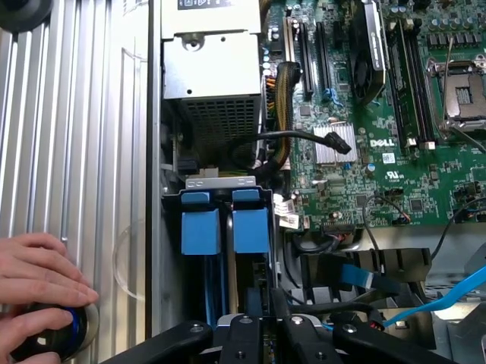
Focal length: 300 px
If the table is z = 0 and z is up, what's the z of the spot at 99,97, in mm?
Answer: 0
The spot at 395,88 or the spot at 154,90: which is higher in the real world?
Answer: spot at 154,90
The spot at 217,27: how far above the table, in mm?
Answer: 168
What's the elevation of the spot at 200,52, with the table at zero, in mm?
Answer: 167
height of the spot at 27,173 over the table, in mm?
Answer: 0
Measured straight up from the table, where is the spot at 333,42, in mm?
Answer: 17
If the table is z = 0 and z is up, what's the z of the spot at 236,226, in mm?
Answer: 158
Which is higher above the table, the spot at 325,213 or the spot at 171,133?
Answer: spot at 171,133
